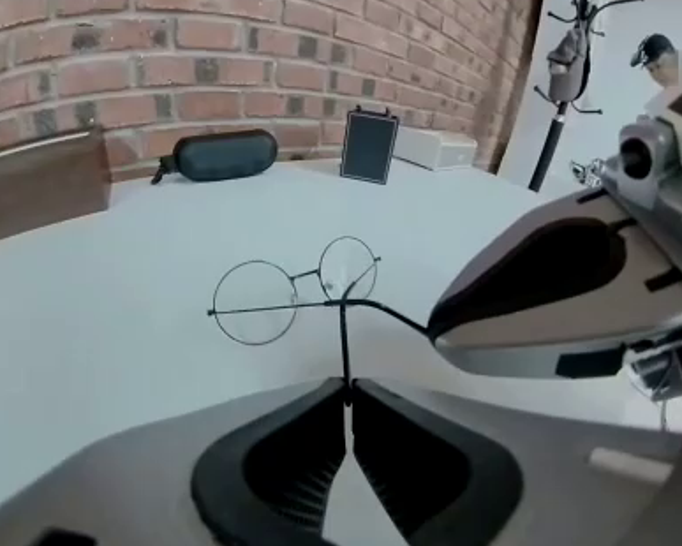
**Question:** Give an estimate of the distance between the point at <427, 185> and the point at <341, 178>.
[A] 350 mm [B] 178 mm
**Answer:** B

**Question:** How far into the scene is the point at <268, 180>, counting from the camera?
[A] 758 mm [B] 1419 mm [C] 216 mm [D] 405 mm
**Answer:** D

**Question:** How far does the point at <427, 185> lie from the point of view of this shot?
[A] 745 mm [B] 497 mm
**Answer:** B

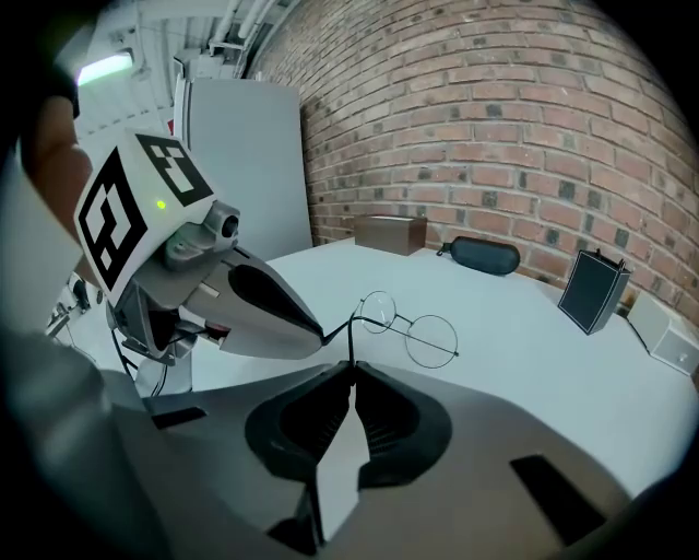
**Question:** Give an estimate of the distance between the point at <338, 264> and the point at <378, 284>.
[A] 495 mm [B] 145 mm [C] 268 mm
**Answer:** B

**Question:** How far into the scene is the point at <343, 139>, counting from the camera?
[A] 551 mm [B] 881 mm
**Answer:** A

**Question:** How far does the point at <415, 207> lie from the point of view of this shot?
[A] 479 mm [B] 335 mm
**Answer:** A

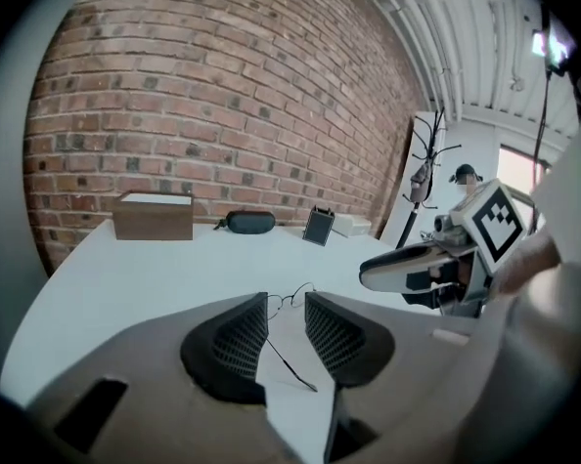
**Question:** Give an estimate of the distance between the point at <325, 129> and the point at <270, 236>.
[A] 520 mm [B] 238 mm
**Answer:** A

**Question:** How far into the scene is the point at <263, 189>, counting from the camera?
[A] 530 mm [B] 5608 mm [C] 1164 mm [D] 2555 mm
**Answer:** A

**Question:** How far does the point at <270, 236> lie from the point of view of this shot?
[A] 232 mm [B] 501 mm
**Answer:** B

